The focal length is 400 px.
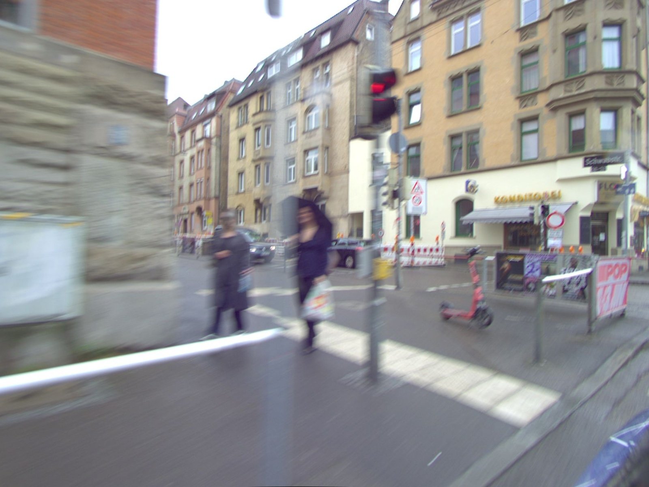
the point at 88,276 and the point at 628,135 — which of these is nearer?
the point at 88,276

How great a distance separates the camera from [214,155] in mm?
46115

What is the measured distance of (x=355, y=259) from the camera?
59.5 feet

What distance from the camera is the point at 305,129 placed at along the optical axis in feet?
6.55

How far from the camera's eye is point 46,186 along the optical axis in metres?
4.03

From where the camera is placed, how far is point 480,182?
900 inches

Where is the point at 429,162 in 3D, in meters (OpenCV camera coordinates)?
(6.44, -4.78, 25.27)

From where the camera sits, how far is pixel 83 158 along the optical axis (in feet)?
13.8

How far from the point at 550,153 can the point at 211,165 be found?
3608 centimetres

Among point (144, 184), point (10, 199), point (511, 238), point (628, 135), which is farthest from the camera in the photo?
point (144, 184)

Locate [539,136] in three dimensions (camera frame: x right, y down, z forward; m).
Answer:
(10.88, -5.20, 21.12)

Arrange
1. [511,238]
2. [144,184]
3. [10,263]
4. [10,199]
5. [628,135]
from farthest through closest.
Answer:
[144,184] → [511,238] → [628,135] → [10,199] → [10,263]

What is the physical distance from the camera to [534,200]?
2092 centimetres

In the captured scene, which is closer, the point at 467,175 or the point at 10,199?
the point at 10,199

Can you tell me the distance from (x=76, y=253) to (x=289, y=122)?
9.71 ft

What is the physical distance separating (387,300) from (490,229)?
51.4 ft

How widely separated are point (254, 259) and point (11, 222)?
258 cm

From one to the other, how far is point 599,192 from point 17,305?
71.6 ft

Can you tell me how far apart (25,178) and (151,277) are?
6.00m

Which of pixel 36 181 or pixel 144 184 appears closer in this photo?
pixel 36 181

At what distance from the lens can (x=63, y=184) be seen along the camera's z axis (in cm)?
412

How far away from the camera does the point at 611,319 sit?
7346 mm

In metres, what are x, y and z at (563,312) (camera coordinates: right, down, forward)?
(4.54, 1.27, 8.00)
